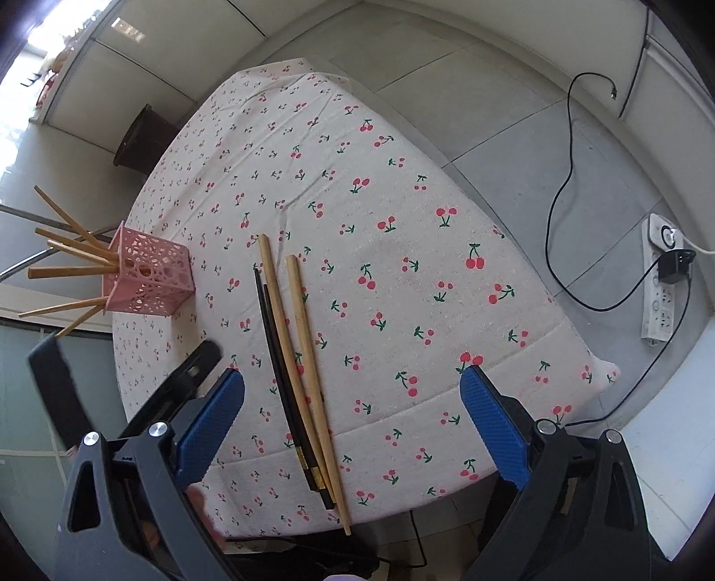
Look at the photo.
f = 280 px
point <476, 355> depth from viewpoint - 15.6cm.
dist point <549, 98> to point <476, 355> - 61.5cm.
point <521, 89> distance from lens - 39.1cm.
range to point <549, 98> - 36.2cm.
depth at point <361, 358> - 18.8cm.
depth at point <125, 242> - 21.2cm.
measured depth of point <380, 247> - 19.4cm.
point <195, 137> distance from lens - 35.2cm.
